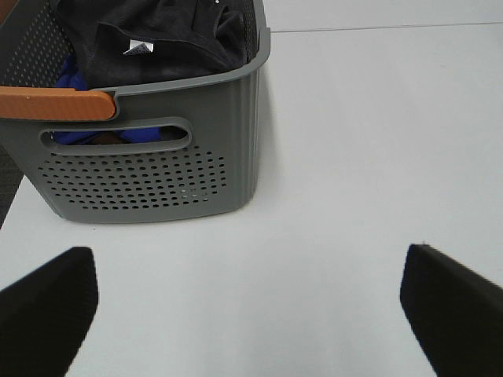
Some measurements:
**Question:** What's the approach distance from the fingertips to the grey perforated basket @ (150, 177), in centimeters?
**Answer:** 23.7

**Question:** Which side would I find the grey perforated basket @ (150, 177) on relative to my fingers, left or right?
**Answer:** left

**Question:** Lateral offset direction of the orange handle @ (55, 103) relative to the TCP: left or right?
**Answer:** left

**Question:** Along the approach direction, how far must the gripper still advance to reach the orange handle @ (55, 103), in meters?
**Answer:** 0.178

